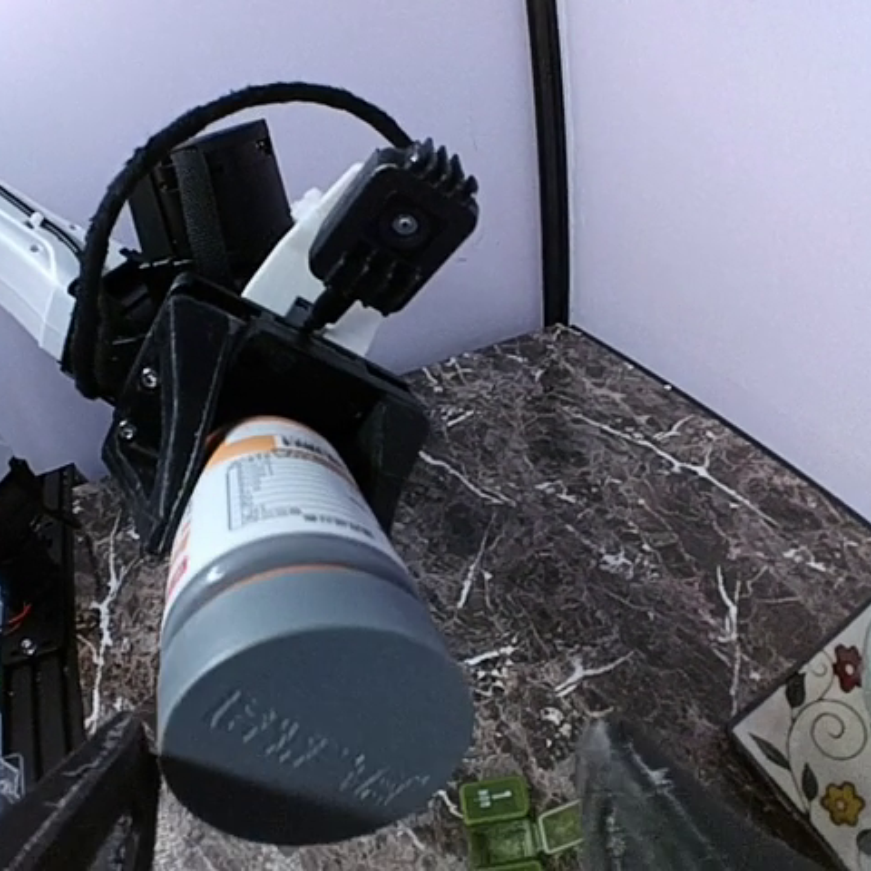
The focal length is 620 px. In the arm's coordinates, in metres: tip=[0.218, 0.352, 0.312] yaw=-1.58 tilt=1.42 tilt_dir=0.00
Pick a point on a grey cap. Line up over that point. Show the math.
Grey cap: at (314, 717)
Going straight down, the gripper lands at: (371, 753)
Error right in the image: about -0.006 m
Error up in the image: about -0.001 m
Image right, in the arm's axes = (cos(yaw), sin(yaw)) = (cos(-1.58), sin(-1.58)) = (-0.009, -1.000)
Image up, in the arm's axes = (-sin(yaw), cos(yaw)) = (1.000, -0.009)
Move = error right * image right + error up * image up = -0.006 * (-0.009, -1.000) + (-0.001) * (1.000, -0.009) = (-0.001, 0.006) m
Target = tip + move = (0.218, 0.352) + (-0.001, 0.006) = (0.217, 0.358) m
Length of the move = sqrt((-0.001)^2 + 0.006^2) = 0.006 m
Lined up before moving (within 0.02 m)? 0.006 < 0.02, so yes
